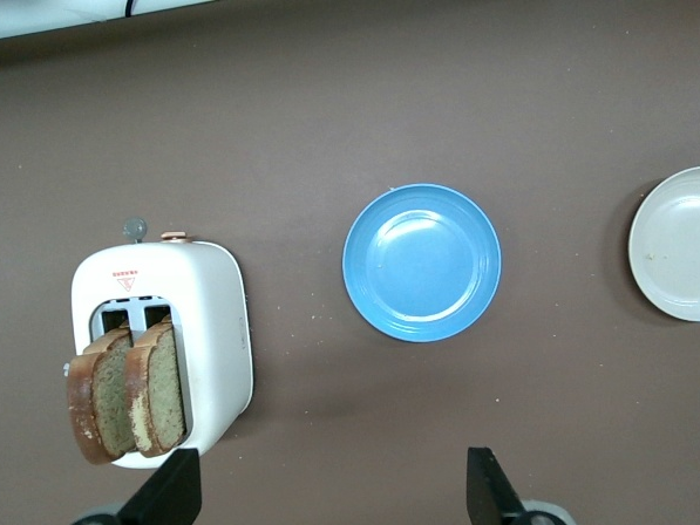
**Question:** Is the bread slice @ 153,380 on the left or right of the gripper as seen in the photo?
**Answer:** Left.

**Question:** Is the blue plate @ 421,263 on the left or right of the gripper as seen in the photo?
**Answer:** Right.

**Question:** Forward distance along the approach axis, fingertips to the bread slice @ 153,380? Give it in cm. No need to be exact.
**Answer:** Around 21 cm.

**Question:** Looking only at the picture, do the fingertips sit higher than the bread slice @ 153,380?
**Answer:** No.

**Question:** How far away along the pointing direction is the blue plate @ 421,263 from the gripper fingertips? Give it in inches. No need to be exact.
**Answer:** Around 17 in.

